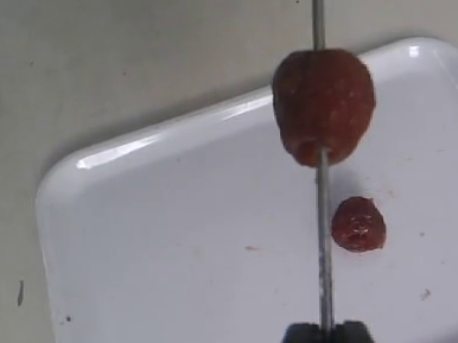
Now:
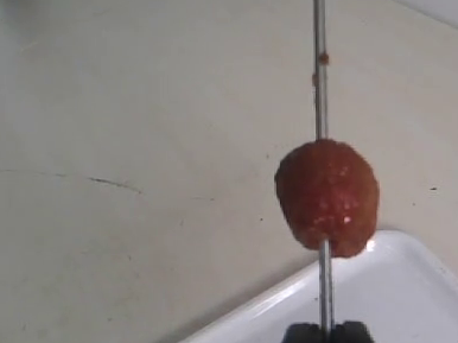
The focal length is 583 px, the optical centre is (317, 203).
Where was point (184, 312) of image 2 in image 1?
[205, 82]
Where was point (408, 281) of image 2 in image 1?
[445, 96]
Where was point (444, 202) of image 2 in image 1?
out of view
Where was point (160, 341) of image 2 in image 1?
[177, 105]
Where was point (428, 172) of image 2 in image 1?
out of view
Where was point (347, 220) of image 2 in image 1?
moved
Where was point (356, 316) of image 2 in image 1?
[384, 119]
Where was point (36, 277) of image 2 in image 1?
[45, 14]
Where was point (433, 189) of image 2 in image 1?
out of view
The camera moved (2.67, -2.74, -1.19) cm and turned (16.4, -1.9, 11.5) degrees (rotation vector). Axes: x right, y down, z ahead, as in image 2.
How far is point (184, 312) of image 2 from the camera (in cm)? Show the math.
In image 1: (205, 82)
Lens distortion: small
Corrected for the turn = (205, 82) rotated by (-16.4, 1.9, -11.5) degrees = (221, 272)
Shift in y = 272 - 312 = -40 px
Pixels from centre = 272 - 203 = 69 px
Depth = (focal length * move down - pixels from centre * move ahead) / shift = (583 * (-2.74) - 69 * (-1.19)) / (-40) = (-1597.42 - (-82.11)) / (-40) = -1515.31 / (-40) = 37.9 cm
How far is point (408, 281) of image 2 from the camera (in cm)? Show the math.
In image 1: (445, 96)
Lens distortion: small
Corrected for the turn = (445, 96) rotated by (-16.4, 1.9, -11.5) degrees = (456, 238)
Shift in x = 456 - 408 = 48 px
Pixels from centre = 456 - 317 = 139 px
Depth = (focal length * move right - pixels from centre * move ahead) / shift = (583 * 2.67 - 139 * (-1.19)) / 48 = (1556.61 - (-165.41)) / 48 = 1722.02 / 48 = 35.9 cm
